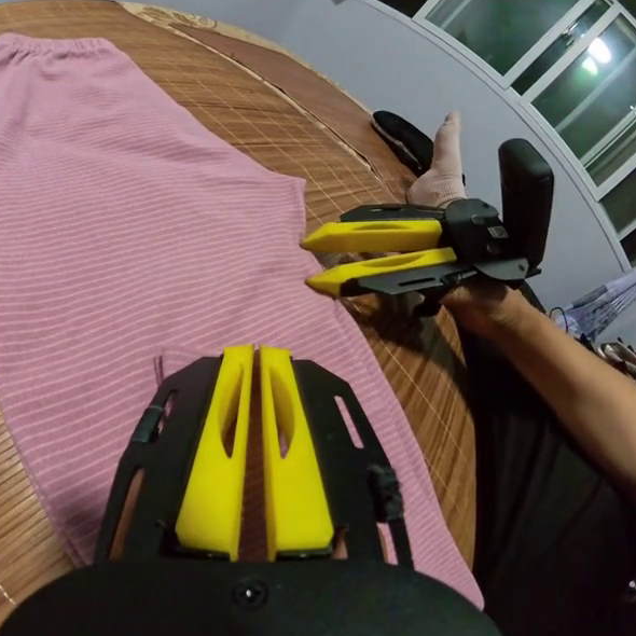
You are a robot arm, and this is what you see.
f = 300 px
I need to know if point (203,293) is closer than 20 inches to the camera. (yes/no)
Yes

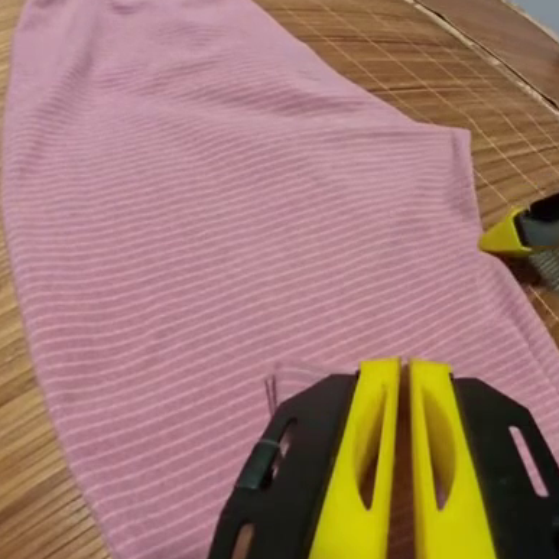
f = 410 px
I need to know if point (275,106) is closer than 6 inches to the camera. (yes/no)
No

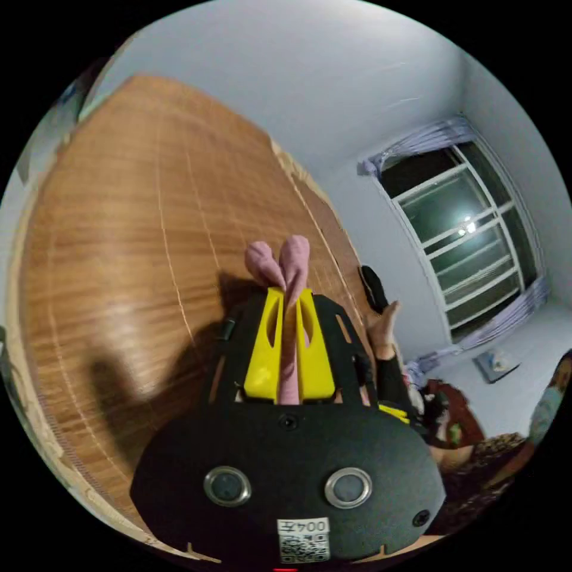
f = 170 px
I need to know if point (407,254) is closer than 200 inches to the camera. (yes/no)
Yes

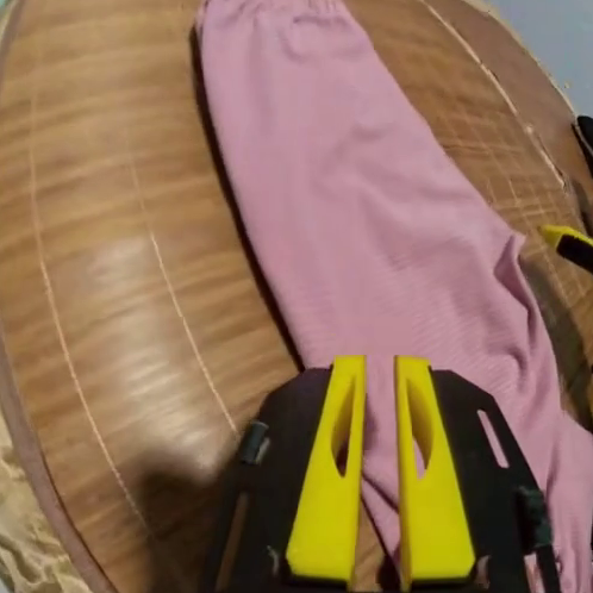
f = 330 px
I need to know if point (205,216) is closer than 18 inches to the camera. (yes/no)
Yes

